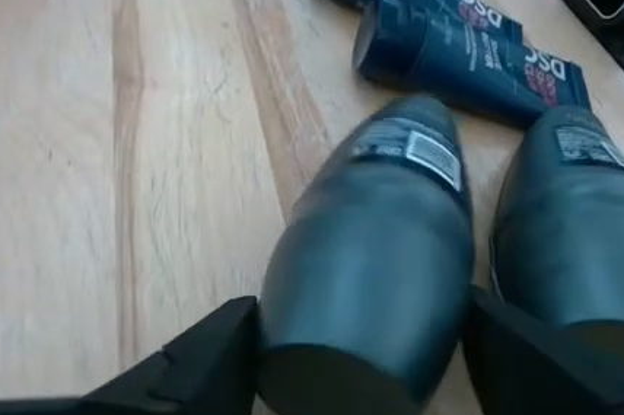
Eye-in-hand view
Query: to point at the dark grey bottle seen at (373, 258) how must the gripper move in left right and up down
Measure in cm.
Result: Right: 0.1 cm / up: 1.8 cm.
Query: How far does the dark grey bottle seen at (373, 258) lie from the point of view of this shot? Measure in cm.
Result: 9.1 cm.
